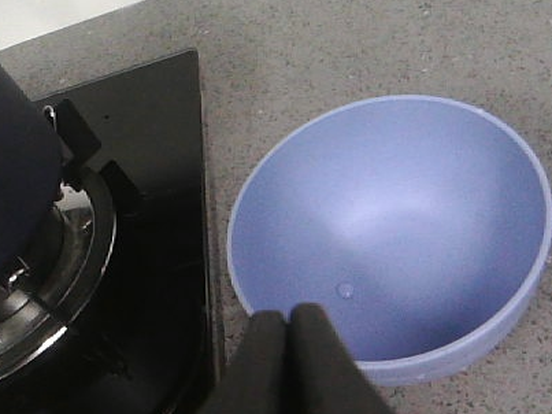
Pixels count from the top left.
What's the extra depth of the surface at (278, 37) beyond the surface at (489, 132)?
approx. 20.5 cm
Does the surface at (108, 136) fall at a range of less than 21 cm from the camera?
no
Guess how far the surface at (173, 82) is from the lens.
approx. 52.5 cm
What's the depth of the surface at (222, 358) in this frame?
approx. 37.6 cm
